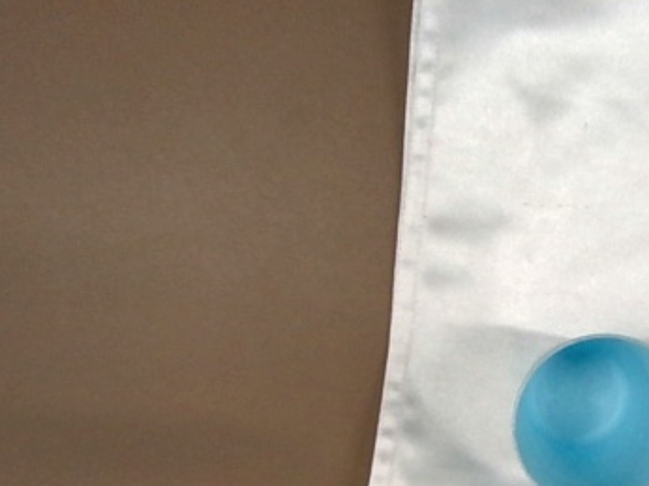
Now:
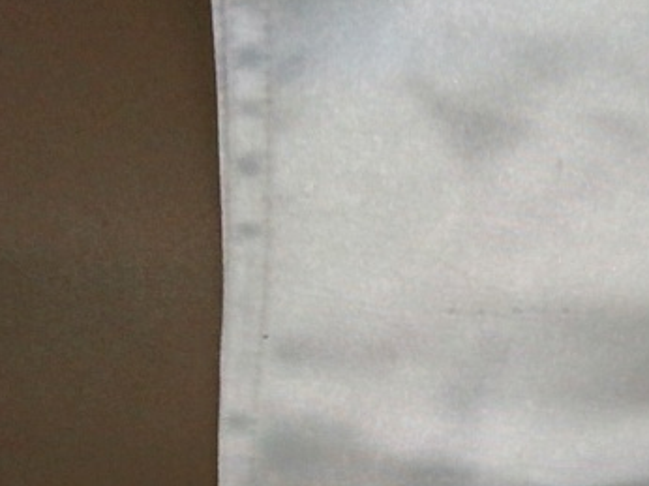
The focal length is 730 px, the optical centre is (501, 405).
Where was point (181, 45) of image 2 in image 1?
[384, 56]
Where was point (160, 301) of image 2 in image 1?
[367, 196]
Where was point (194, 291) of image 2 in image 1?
[386, 191]
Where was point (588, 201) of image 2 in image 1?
[601, 146]
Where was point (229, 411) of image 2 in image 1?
[403, 258]
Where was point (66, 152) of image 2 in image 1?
[321, 113]
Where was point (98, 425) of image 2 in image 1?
[331, 263]
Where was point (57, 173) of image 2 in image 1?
[315, 124]
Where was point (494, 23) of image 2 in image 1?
[554, 48]
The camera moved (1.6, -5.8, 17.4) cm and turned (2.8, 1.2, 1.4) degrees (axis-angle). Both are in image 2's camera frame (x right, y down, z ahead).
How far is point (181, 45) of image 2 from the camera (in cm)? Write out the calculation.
Same point in image 1: (384, 56)
Lens distortion: small
Corrected for the turn = (384, 56) rotated by (-2.8, -1.2, -1.4) degrees = (363, 101)
Shift in x = 363 − 181 = 182 px
Pixels from centre = 363 − 501 = -138 px
Depth = (focal length × move right − pixels from centre × move ahead) ÷ shift = (730 × 1.6 − (-138) × 17.4) ÷ 182 = (1168 − (-2401.2)) ÷ 182 = 3569.2 ÷ 182 = 19.6 cm
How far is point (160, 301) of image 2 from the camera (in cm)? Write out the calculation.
Same point in image 1: (367, 196)
Lens distortion: small
Corrected for the turn = (367, 196) rotated by (-2.8, -1.2, -1.4) degrees = (348, 237)
Shift in x = 348 − 160 = 188 px
Pixels from centre = 348 − 501 = -153 px
Depth = (focal length × move right − pixels from centre × move ahead) ÷ shift = (730 × 1.6 − (-153) × 17.4) ÷ 188 = (1168 − (-2662.2)) ÷ 188 = 3830.2 ÷ 188 = 20.4 cm
